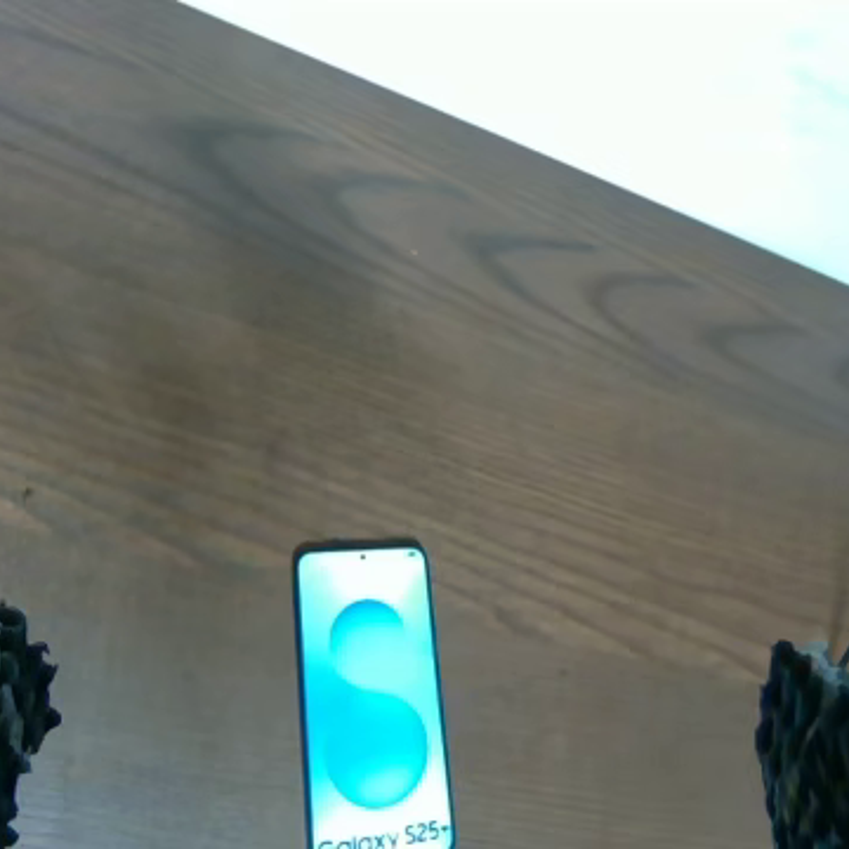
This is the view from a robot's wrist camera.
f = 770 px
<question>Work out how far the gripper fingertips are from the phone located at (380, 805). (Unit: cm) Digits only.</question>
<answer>32.4</answer>
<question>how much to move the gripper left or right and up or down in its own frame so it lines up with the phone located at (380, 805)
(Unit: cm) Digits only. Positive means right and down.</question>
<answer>[-1.4, 26.5]</answer>
